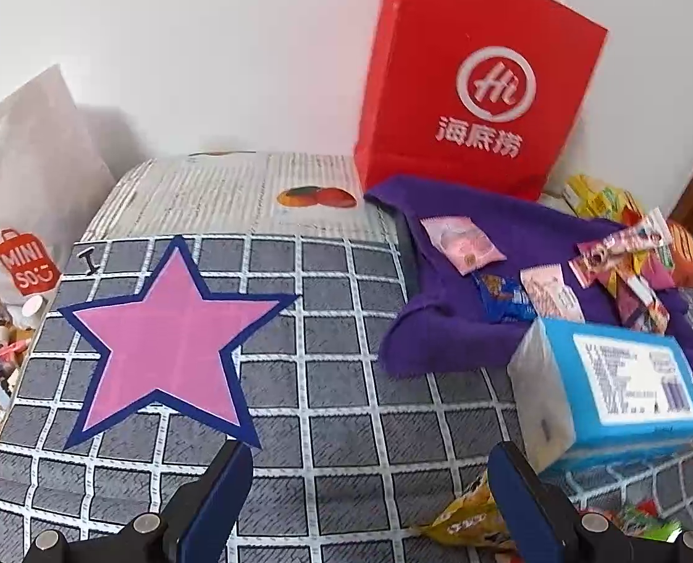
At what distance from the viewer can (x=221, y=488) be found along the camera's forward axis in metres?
0.079

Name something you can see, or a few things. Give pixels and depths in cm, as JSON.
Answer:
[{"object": "pink star", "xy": [166, 343], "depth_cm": 23.4}, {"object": "red paper bag", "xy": [475, 84], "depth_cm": 32.7}, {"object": "yellow packet", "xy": [462, 526], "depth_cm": 14.5}, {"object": "tissue pack", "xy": [611, 387], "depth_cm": 18.1}, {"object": "purple cloth", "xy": [438, 317], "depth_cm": 23.0}, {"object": "checked cloth", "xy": [315, 411], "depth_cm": 21.3}]

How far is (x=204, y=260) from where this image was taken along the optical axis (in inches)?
11.52

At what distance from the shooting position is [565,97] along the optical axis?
328 millimetres

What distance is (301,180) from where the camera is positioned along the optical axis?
0.423 metres

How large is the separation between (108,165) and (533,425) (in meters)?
0.567

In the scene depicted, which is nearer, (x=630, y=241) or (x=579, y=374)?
(x=579, y=374)

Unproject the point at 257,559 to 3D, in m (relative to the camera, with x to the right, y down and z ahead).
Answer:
(-0.046, 0.132, 0.144)

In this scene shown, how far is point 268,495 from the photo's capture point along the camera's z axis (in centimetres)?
17.1

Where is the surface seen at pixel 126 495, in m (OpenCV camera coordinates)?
(-0.121, 0.107, 0.154)

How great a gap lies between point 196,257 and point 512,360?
0.833 feet

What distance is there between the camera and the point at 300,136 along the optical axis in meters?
0.466

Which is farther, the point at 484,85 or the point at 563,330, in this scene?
the point at 484,85

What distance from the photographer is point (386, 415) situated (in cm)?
21.6

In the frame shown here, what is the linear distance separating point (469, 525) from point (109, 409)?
0.701ft

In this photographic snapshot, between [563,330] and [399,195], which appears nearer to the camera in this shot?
[563,330]

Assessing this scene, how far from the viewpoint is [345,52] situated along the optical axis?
395 millimetres

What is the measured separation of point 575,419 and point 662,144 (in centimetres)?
63.9
